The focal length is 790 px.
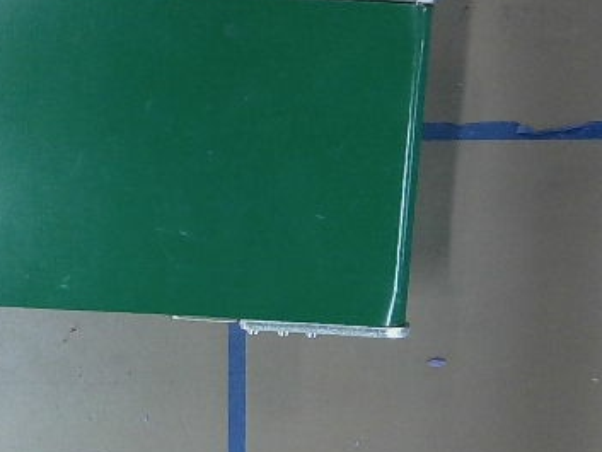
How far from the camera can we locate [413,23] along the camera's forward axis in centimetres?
35.6

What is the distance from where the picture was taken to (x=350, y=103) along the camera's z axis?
360 millimetres

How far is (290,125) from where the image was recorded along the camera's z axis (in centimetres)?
35.9

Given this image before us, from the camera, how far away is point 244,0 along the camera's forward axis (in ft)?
1.14

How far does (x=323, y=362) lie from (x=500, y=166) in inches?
5.76

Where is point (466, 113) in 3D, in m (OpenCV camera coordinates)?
(0.089, -0.061, 0.434)

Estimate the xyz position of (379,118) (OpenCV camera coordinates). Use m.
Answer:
(0.035, -0.049, 0.362)

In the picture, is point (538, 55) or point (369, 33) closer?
point (369, 33)

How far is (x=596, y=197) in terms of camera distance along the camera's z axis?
0.45 meters

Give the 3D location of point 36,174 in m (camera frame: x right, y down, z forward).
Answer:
(-0.121, -0.024, 0.354)

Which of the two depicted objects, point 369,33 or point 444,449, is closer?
point 369,33

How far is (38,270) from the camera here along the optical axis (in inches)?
14.19

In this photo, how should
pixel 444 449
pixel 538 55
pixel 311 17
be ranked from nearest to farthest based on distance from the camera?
1. pixel 311 17
2. pixel 538 55
3. pixel 444 449

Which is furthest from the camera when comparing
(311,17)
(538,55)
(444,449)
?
(444,449)

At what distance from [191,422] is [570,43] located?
0.29m

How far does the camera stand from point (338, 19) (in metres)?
0.35

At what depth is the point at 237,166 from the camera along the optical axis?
360 mm

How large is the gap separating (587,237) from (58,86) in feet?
0.96

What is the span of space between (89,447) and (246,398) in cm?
9.5

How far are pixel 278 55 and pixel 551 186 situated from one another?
0.594ft

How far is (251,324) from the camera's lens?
0.38m

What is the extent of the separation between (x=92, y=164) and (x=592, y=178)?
10.63 inches

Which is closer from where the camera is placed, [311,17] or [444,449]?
[311,17]
